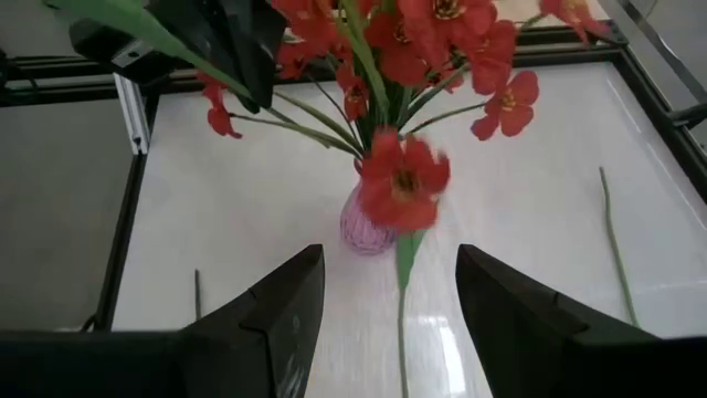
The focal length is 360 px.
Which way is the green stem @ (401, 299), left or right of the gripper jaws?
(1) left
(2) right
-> 2
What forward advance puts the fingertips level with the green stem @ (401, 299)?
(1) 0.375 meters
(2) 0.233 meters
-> 2
